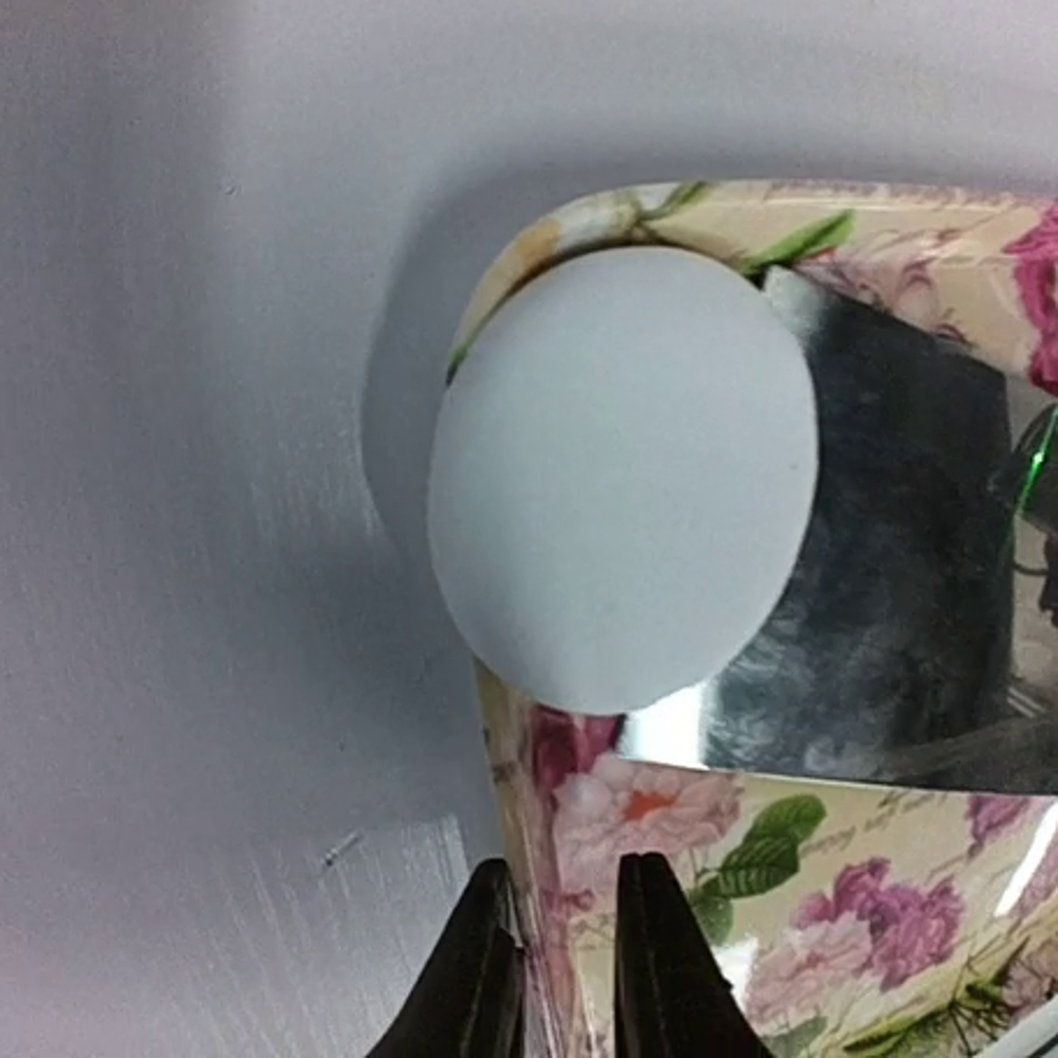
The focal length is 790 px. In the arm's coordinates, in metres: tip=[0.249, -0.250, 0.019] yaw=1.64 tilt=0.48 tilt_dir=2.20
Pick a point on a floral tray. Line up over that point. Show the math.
Floral tray: pixel (882, 919)
Going straight down, the gripper lands at: (544, 838)
Error right in the picture ≈ 0.075 m
Error up in the picture ≈ -0.049 m
Picture right, in the arm's axes = (cos(yaw), sin(yaw)) = (cos(1.64), sin(1.64)) = (-0.069, 0.998)
Picture up, in the arm's axes = (-sin(yaw), cos(yaw)) = (-0.998, -0.069)
Move = error right · picture right + error up · picture up = 0.075 · (-0.069, 0.998) + (-0.049) · (-0.998, -0.069) = (0.044, 0.078) m
Goal = tip + move = (0.249, -0.250) + (0.044, 0.078) = (0.293, -0.172) m
Distance to move = √(0.044² + 0.078²) = 0.090 m
Already lined up (within 0.02 m)? 0.090 ≥ 0.02, so no
